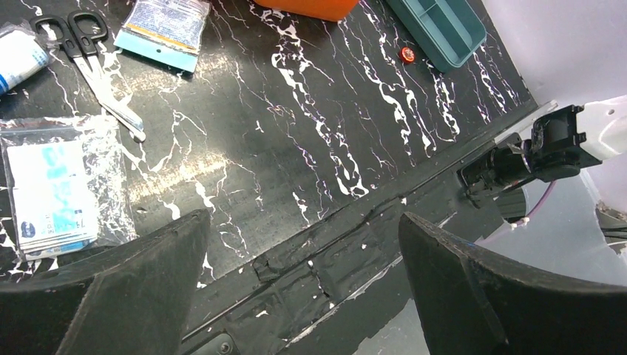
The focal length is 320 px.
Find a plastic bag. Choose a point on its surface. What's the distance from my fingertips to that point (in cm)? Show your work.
Where the fingertips would meet: at (302, 218), depth ≈ 14.9 cm
Plastic bag: at (61, 151), depth ≈ 28.4 cm
Forward = object depth - fingertip depth = 28.4 - 14.9 = 13.5 cm
Right of the fingertips ≈ -21.9 cm
Down from the fingertips ≈ -4.3 cm
Straight-line distance = √(forward² + right² + down²) = √(13.5² + (-21.9)² + (-4.3)²) = 26.1 cm
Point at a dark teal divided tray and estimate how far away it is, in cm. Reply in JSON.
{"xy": [443, 24], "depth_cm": 57.0}
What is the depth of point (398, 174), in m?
0.458
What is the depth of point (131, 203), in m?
0.302
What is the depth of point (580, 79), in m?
0.643
